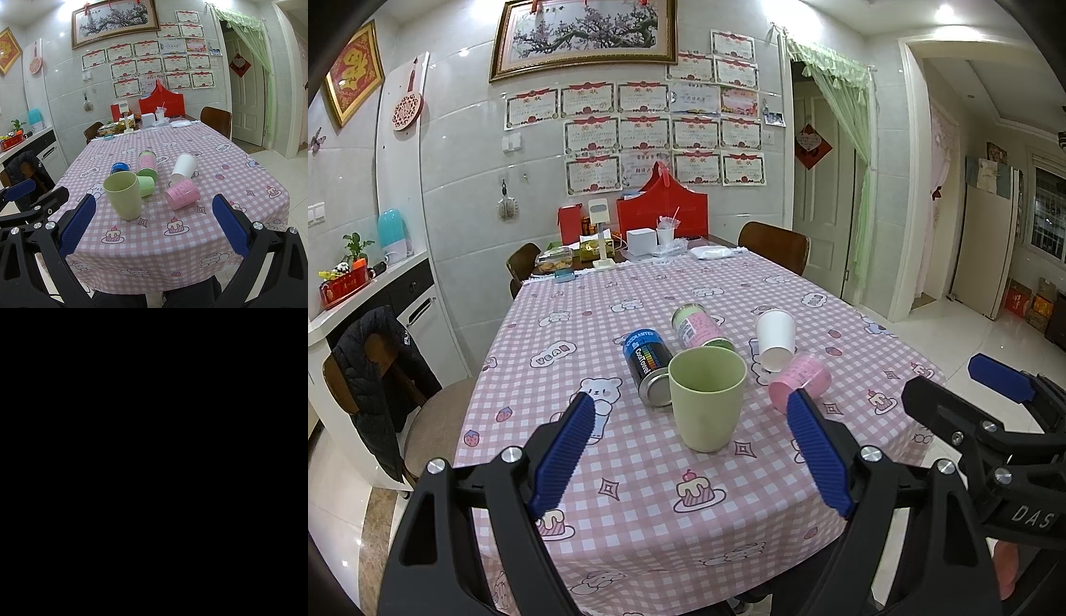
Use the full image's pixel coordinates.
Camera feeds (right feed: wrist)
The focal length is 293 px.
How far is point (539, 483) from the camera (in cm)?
6.6
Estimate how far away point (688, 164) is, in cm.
138.4
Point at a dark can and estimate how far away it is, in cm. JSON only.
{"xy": [650, 366], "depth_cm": 36.0}
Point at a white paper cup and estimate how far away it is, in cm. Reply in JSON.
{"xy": [775, 339], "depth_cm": 42.6}
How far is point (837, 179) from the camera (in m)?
2.038
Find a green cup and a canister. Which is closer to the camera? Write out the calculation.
Green cup: at (707, 397), depth ≈ 25.8 cm
Canister: at (700, 328), depth ≈ 43.8 cm
Depths: 25.8 < 43.8
Closer to the camera: green cup
